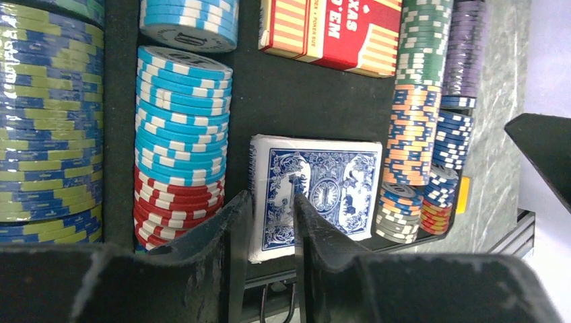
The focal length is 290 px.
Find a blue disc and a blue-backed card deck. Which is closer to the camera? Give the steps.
Blue disc: at (191, 81), depth ≈ 11.2 cm
Blue-backed card deck: at (328, 169), depth ≈ 16.7 cm
Compare the depths: 11.2 < 16.7
Answer: blue disc
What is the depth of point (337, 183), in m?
0.17
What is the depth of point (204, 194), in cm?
12.4
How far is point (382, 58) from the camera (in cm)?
17.3
